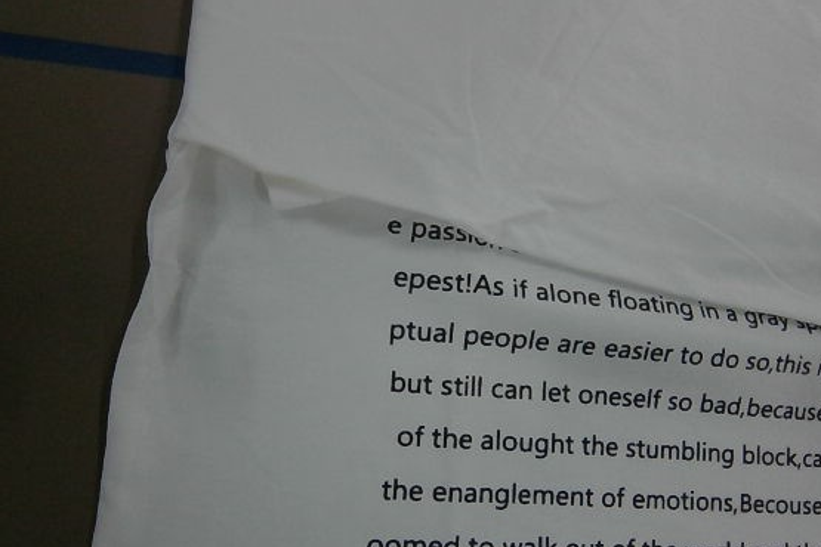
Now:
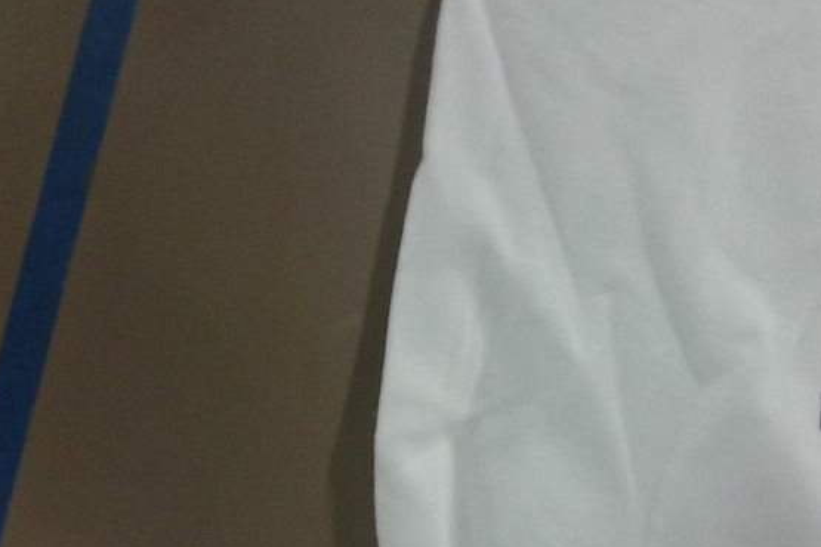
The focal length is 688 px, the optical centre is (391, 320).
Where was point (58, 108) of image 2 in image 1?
out of view
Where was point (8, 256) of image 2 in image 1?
out of view
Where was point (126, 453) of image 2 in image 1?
out of view
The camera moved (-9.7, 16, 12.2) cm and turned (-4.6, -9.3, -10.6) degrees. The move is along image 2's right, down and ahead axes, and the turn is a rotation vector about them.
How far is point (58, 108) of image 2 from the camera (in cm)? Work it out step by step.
In image 1: out of view, so can't triangulate
Depth by eye ≈ 15.4 cm
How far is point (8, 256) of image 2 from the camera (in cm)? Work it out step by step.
In image 1: out of view, so can't triangulate
Depth by eye ≈ 15.3 cm
